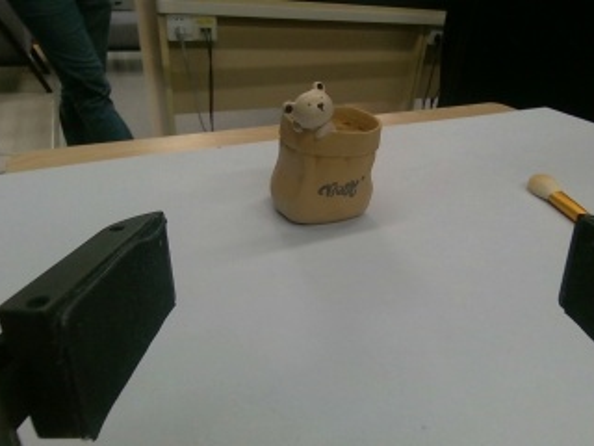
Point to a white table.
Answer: (349, 307)
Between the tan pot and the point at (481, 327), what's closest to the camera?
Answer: The point at (481, 327).
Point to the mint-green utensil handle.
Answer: Mint-green utensil handle not visible.
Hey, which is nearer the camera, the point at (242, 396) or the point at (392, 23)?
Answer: The point at (242, 396).
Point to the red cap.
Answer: No red cap in view.
